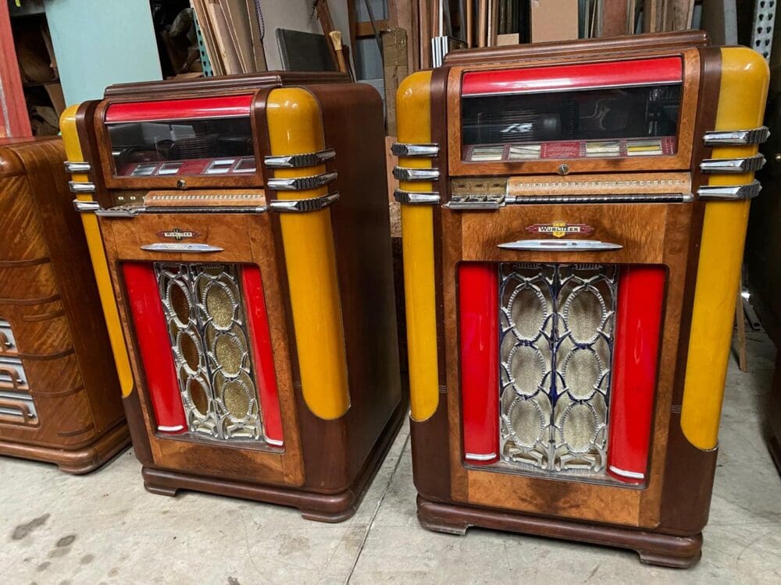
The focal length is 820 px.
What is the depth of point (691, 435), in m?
2.021
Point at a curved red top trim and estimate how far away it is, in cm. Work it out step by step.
Position in the image: (572, 77)
Edge pixels: (461, 85), (681, 69)
Apparent size = √((681 - 461)² + (85 - 69)²) = 221 px
Physical size ≈ 50.6 cm
Depth = focal length · physical size / apparent size = 820 · 50.6 / 221 = 187.7 cm
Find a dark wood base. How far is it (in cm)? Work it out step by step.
Position in the image: (563, 530)
Edge pixels: (418, 509), (701, 554)
Apparent size = √((701 - 418)² + (554 - 509)²) = 287 px
Physical size ≈ 77.4 cm
Depth = focal length · physical size / apparent size = 820 · 77.4 / 287 = 221.1 cm
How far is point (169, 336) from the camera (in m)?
2.426
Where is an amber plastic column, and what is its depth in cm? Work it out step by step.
Position in the image: (722, 249)
Edge pixels: (697, 446), (743, 47)
Apparent size = √((743 - 697)² + (446 - 47)²) = 402 px
Physical size ≈ 93.0 cm
Depth = focal length · physical size / apparent size = 820 · 93.0 / 402 = 189.7 cm
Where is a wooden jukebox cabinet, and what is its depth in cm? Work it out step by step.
Position in the image: (577, 282)
Edge pixels: (554, 536), (597, 40)
Apparent size = √((597 - 554)² + (536 - 40)²) = 498 px
Physical size ≈ 121.7 cm
Depth = focal length · physical size / apparent size = 820 · 121.7 / 498 = 200.4 cm
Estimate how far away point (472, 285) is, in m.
2.089
